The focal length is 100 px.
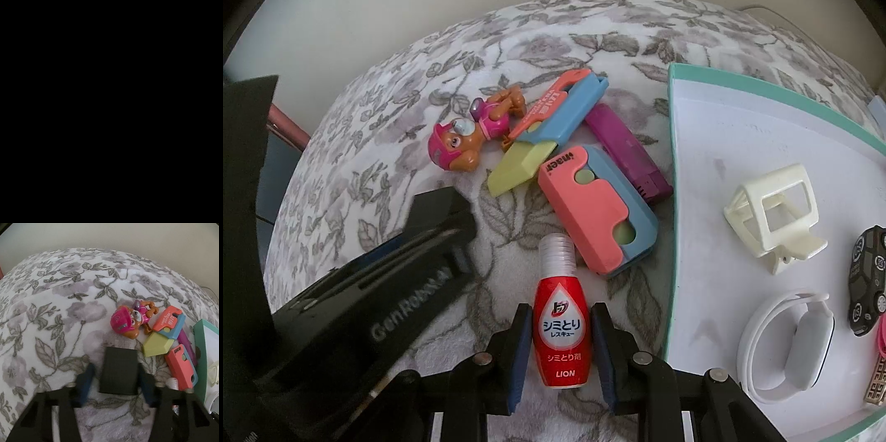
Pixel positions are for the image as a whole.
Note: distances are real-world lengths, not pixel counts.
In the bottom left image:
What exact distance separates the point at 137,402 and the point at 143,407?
0.43 inches

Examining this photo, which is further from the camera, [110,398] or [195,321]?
[195,321]

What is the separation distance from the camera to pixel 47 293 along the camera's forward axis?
0.551ft

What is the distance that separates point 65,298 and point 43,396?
6.56 inches

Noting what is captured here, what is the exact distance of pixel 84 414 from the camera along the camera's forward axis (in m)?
0.095

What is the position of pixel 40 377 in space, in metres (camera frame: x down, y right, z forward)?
(0.060, -0.097, 0.110)

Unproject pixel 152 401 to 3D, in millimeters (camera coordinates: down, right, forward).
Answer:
(51, 31, 59)

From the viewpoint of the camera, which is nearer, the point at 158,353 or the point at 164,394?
the point at 164,394

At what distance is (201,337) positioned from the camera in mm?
135

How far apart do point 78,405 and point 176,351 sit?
134mm

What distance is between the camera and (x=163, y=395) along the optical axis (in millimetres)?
58

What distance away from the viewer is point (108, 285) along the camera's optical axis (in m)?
0.192

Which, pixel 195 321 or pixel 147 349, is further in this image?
pixel 195 321

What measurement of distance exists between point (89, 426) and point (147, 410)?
0.258 ft

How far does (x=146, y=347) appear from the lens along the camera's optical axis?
0.130 metres

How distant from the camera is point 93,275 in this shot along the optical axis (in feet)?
0.704

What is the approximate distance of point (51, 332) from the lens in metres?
0.143

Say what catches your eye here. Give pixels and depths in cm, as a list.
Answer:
- black charger block [119, 371]: 9.9 cm
